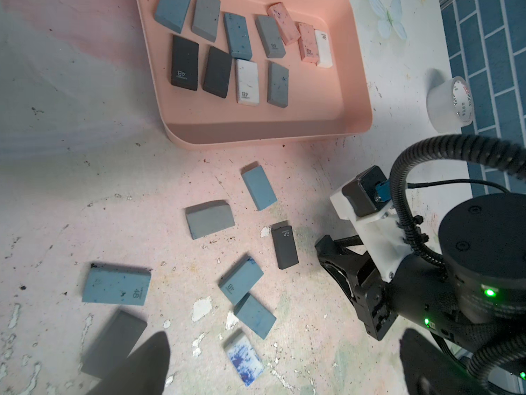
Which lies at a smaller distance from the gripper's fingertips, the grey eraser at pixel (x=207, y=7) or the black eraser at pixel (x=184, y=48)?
black eraser
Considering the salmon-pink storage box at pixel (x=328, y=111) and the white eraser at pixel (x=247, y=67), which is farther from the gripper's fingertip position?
salmon-pink storage box
